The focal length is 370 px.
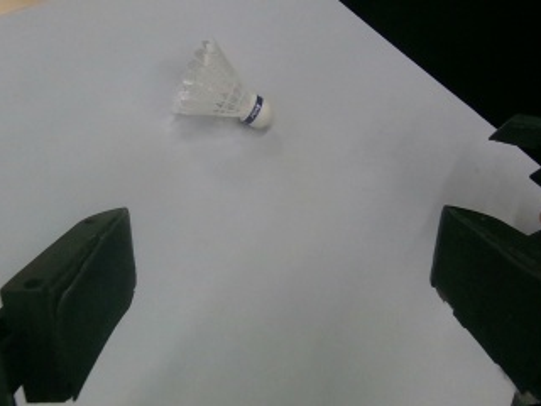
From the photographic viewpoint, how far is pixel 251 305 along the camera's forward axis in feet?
0.82

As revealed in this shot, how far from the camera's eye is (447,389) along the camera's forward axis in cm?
27.7

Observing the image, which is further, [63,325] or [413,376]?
[413,376]

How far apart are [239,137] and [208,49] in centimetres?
7.4

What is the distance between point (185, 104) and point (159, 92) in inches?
1.79

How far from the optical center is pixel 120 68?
29.6cm

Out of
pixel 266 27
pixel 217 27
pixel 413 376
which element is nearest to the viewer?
pixel 413 376

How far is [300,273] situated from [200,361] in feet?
0.31

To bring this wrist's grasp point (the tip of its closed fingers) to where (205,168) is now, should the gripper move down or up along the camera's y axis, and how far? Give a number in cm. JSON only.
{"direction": "up", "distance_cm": 3.4}

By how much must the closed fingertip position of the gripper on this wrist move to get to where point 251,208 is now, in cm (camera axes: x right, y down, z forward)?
(-1.8, -0.3, 16.9)

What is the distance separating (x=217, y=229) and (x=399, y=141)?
0.714ft

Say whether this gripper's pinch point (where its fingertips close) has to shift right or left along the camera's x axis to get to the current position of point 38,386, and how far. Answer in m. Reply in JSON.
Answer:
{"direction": "left", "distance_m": 0.042}

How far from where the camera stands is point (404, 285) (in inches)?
12.01

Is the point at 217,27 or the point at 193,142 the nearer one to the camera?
the point at 193,142

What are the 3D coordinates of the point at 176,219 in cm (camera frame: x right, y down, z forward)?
(-6.7, 1.1, 25.8)

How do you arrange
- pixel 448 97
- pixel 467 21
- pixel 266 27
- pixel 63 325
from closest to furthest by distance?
1. pixel 63 325
2. pixel 266 27
3. pixel 448 97
4. pixel 467 21

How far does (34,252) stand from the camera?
0.707 feet

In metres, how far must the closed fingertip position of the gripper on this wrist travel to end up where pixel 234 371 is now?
0.15

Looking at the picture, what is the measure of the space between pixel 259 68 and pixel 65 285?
0.33 meters

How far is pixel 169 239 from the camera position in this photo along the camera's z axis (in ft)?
0.82

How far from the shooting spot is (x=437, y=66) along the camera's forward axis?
1.554ft

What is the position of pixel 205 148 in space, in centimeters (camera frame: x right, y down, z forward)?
(-5.3, -4.4, 29.2)

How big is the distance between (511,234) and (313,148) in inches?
10.10

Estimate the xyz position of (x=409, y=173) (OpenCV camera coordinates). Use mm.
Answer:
(134, -29, 362)

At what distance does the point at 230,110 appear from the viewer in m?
0.29

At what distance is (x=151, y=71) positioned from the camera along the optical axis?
1.004ft

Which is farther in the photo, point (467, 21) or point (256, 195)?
point (467, 21)
